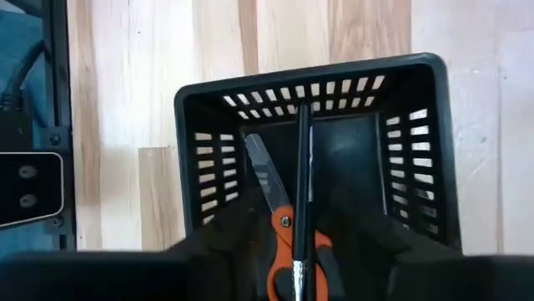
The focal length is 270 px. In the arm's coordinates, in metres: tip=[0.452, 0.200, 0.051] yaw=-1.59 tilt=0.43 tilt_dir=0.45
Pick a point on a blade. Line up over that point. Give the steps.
Blade: at (265, 171)
Going straight down, the gripper lands at: (293, 196)
Error right in the image ~ -0.021 m
Error up in the image ~ 0.007 m
Image right, in the arm's axes = (cos(yaw), sin(yaw)) = (cos(-1.59), sin(-1.59)) = (-0.019, -1.000)
Image up, in the arm's axes = (-sin(yaw), cos(yaw)) = (1.000, -0.019)
Move = error right * image right + error up * image up = -0.021 * (-0.019, -1.000) + 0.007 * (1.000, -0.019) = (0.007, 0.021) m
Goal = tip + move = (0.452, 0.200) + (0.007, 0.021) = (0.459, 0.221) m
Distance to move = sqrt(0.007**2 + 0.021**2) = 0.022 m
Lined up before the move (within 0.02 m)? 0.022 >= 0.02, so no
